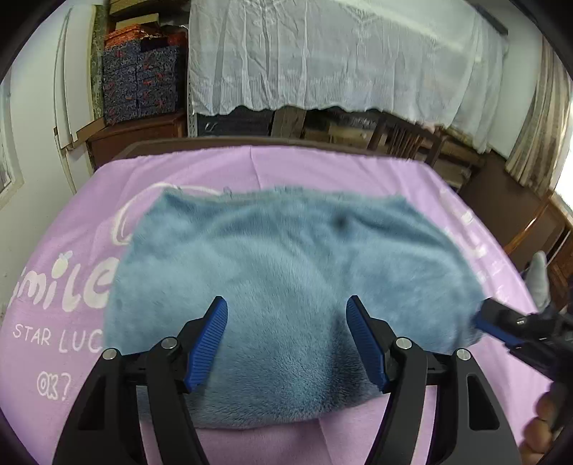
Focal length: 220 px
**Question:** How much distance separates the camera from the surface at column 317, row 220, in centimeters? Reply in plain English.
**Answer:** Estimated at 22.3 centimetres.

**Question:** For this photo, is the surface at column 168, row 289 or the surface at column 370, row 78 closer to the camera? Reply in plain English.
**Answer:** Closer: the surface at column 168, row 289

**Question:** How far from the camera would you say the surface at column 159, row 134 is, in centimeters? Reply in plain English.
**Answer:** It's 91.2 centimetres away.

**Question:** Please report the distance between the lens and the surface at column 186, row 240. I need it in centimeters. Reply in plain English.
**Answer:** It's 19.4 centimetres away.

**Question:** From this vantage point, how far off is the surface at column 446, row 203, in centimeters? Reply in plain English.
**Answer:** Looks like 42.6 centimetres.

